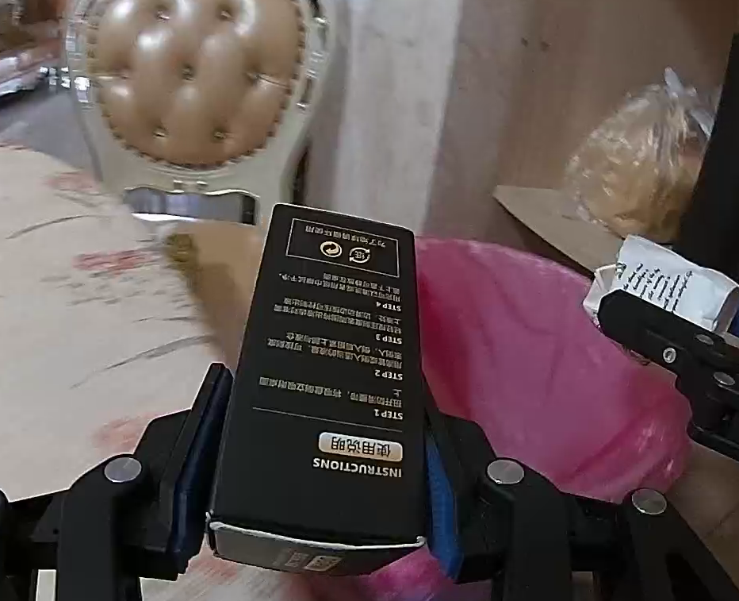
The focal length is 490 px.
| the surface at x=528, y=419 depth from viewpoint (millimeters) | 377 |
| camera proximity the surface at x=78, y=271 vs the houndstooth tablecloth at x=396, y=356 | not in view |
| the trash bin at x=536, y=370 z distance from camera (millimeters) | 376 |
